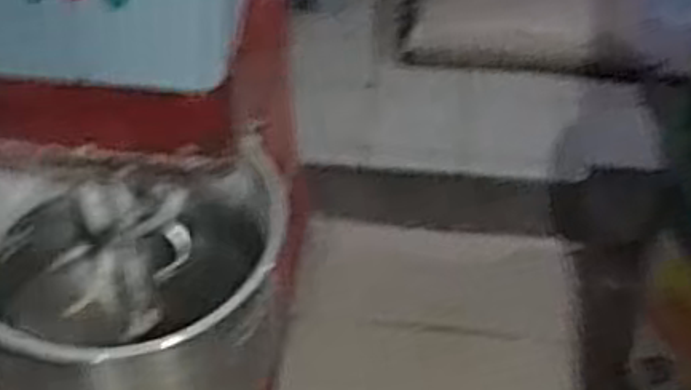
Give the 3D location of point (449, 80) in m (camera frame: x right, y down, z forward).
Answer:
(0.222, -0.246, 2.277)

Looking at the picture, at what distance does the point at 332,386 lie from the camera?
165.8 centimetres

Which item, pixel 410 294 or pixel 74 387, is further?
pixel 410 294

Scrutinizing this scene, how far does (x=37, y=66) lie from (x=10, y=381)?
51.5cm

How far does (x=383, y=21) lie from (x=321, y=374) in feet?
3.324

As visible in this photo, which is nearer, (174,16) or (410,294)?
(174,16)

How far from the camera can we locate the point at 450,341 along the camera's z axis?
1.646 m

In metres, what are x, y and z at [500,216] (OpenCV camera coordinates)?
(0.287, 0.039, 1.996)

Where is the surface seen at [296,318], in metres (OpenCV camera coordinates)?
(-0.078, 0.191, 1.668)

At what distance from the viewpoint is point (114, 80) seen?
117.7 cm

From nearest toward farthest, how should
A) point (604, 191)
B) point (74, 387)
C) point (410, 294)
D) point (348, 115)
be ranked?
point (74, 387) → point (410, 294) → point (604, 191) → point (348, 115)

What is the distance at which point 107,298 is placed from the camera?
152.6cm

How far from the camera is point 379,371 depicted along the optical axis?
5.436 feet

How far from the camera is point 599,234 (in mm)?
1911

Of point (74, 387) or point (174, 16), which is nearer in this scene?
point (174, 16)

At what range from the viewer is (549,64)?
86.16 inches

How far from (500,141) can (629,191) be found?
47.3 cm

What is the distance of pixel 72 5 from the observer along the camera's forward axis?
1136 mm

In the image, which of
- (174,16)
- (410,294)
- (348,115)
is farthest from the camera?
(348,115)

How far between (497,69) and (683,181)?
2.723ft

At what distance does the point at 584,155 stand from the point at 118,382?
1092 mm

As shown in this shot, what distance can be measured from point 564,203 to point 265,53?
0.635m

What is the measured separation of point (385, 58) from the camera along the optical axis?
237.4cm
